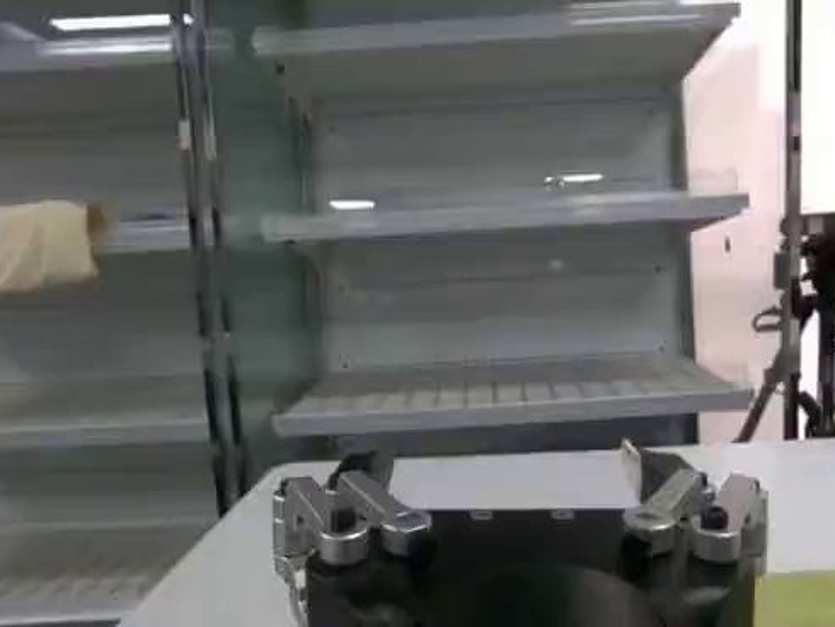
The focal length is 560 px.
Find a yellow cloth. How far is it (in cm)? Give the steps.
Pixel: (38, 235)
Edge pixels: (38, 204), (49, 287)
Size in pixels = sqrt((49 - 38)**2 + (287 - 204)**2) = 84 px
Real size ~ 15.2 cm
Depth = focal length * real size / size in pixels = 560 * 15.2 / 84 = 101.3 cm
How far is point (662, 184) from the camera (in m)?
1.390
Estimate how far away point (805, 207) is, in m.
1.556
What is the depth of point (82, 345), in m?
1.385
